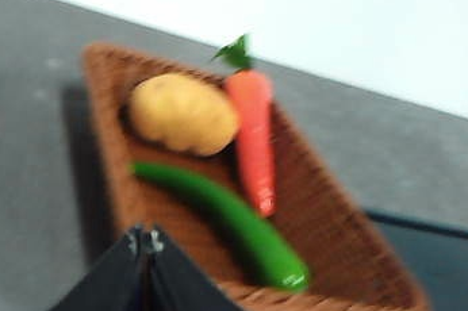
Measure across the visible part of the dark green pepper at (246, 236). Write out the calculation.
Real size: about 13.7 cm
Edges: (162, 163), (306, 289)
Size in pixels = sqrt((306 - 162)^2 + (289 - 163)^2) = 191 px
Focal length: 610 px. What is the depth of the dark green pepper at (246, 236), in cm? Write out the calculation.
Depth = focal length * real size / size in pixels = 610 * 13.7 / 191 = 43.8 cm
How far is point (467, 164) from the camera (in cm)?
82.8
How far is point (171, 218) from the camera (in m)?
0.438
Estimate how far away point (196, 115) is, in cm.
49.2
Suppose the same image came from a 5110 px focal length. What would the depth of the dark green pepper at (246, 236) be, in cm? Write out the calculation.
Depth = focal length * real size / size in pixels = 5110 * 13.7 / 191 = 366.5 cm
